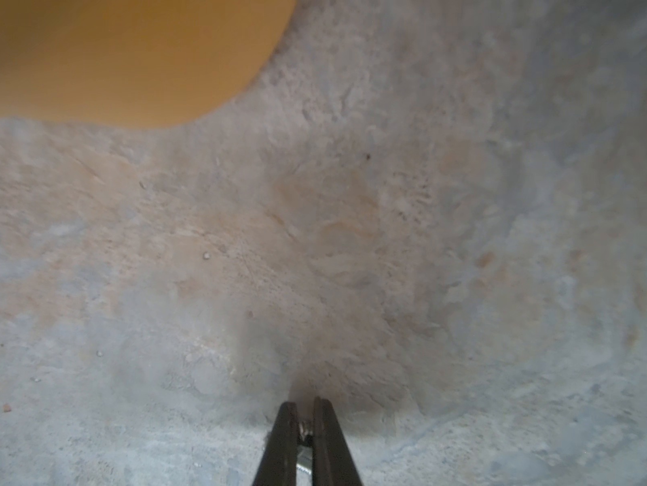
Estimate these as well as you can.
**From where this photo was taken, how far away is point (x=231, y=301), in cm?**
8.7 cm

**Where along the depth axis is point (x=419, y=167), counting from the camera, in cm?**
8.1 cm

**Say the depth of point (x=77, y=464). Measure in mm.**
98 mm

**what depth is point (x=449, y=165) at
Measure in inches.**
3.2 in

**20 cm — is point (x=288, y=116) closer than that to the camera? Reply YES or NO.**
YES

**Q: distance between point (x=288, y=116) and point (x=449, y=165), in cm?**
4.7 cm

